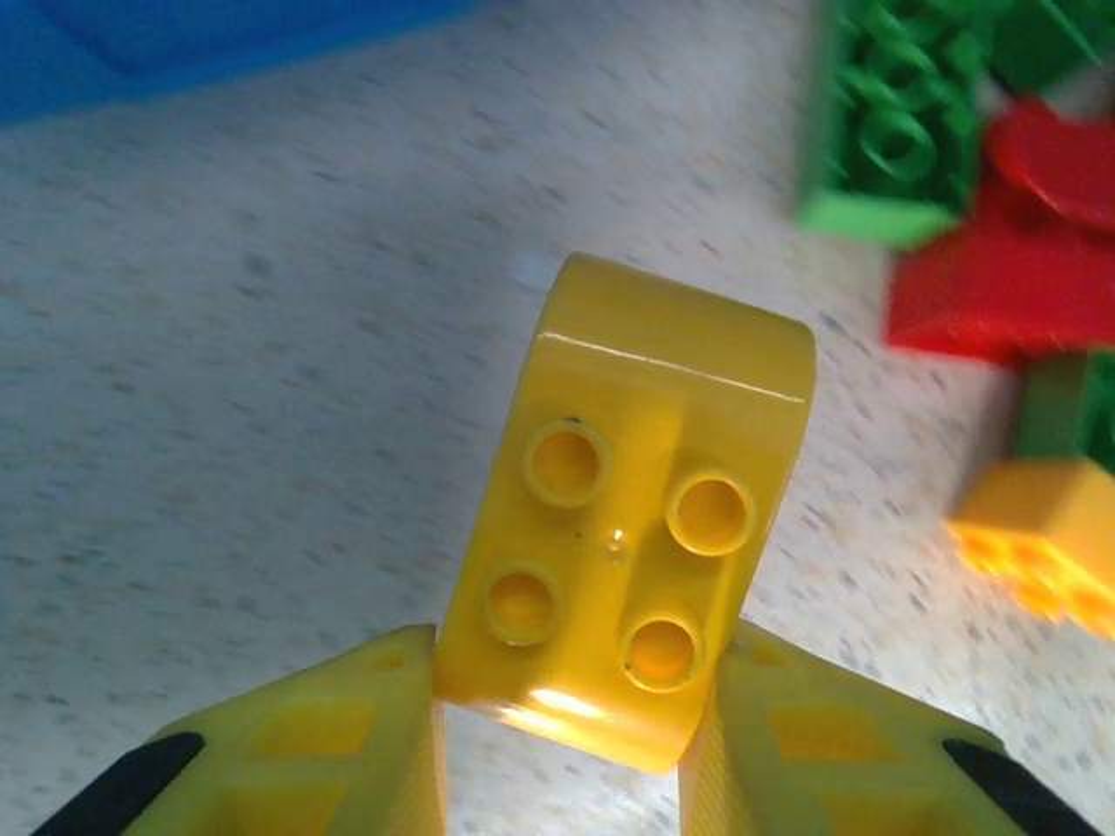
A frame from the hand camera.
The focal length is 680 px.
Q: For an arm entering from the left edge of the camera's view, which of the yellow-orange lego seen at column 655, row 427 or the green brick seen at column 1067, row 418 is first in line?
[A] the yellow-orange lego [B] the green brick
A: [A]
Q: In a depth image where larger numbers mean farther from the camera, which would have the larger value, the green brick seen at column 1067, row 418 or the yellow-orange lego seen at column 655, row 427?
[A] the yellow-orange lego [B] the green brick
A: [B]
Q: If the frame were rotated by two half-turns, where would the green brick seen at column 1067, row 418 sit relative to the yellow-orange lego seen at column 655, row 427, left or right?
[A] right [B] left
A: [A]
